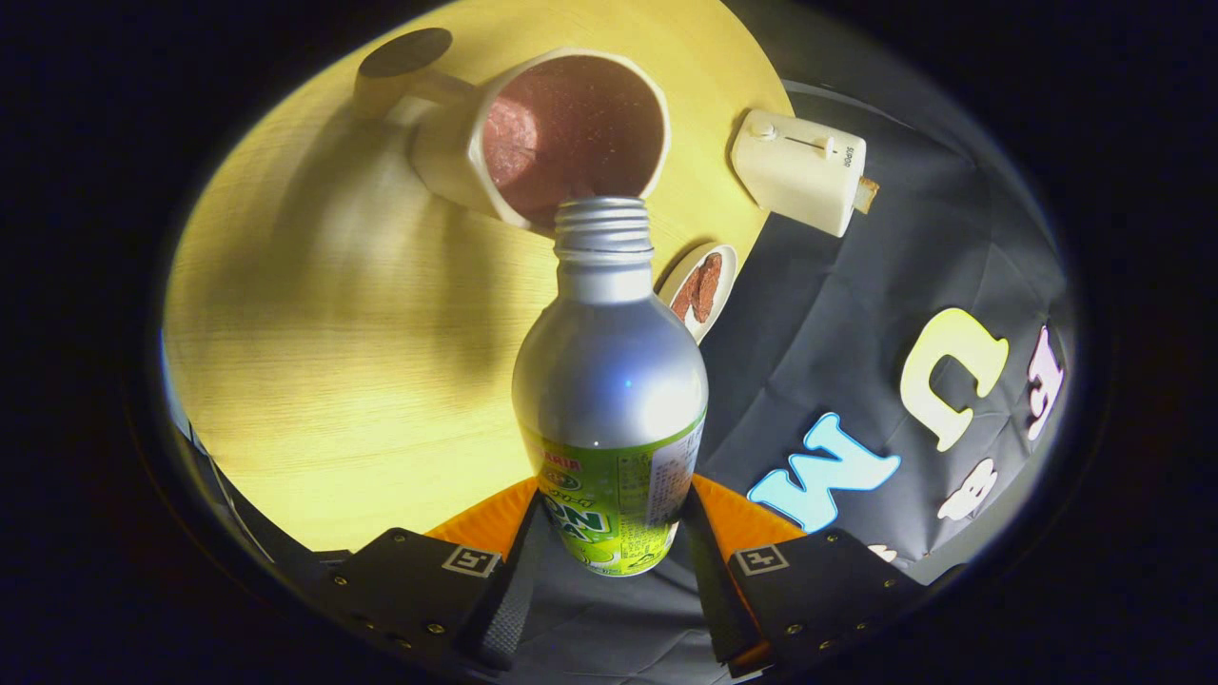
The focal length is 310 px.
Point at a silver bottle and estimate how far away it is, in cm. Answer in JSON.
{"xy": [611, 372], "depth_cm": 7.6}
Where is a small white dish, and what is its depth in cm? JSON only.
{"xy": [725, 250], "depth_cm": 43.6}
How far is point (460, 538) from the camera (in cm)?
7.9
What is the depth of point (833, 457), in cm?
55.2
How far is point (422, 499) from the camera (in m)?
0.303
